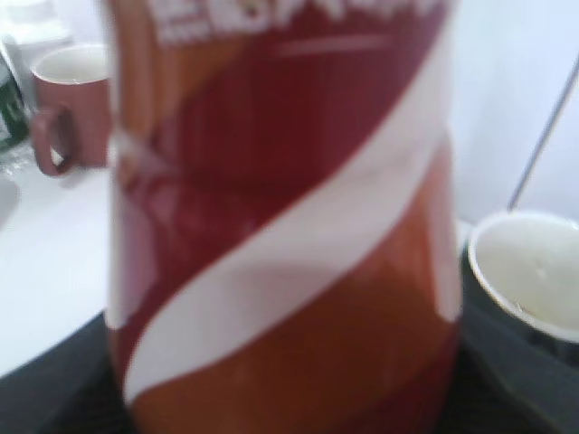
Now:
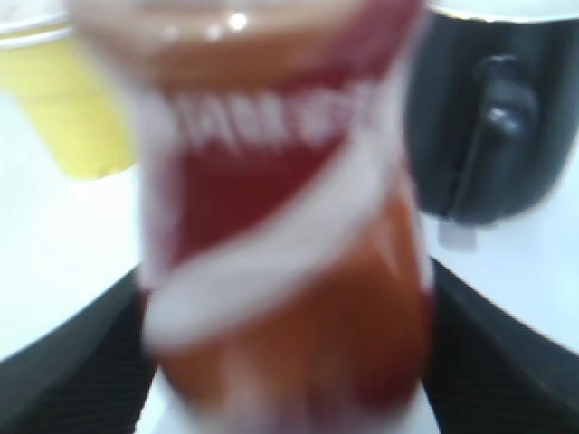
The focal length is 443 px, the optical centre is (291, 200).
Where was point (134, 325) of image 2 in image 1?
on the gripper
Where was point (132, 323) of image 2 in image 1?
on the gripper
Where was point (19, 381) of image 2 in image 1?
on the gripper
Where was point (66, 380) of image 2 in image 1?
on the gripper
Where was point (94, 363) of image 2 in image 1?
on the gripper
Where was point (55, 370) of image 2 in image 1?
on the gripper
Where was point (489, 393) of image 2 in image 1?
on the gripper
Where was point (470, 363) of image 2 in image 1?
on the gripper
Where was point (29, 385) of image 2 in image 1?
on the gripper
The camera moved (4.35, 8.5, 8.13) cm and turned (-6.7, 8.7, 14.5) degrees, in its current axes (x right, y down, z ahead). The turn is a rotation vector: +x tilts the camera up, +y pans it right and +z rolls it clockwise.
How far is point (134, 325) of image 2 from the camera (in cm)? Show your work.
Same point in image 1: it moves with the camera, so can't triangulate
Estimated depth ≈ 8.6 cm
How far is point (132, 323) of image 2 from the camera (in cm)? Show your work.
Same point in image 1: it moves with the camera, so can't triangulate
Estimated depth ≈ 8.5 cm
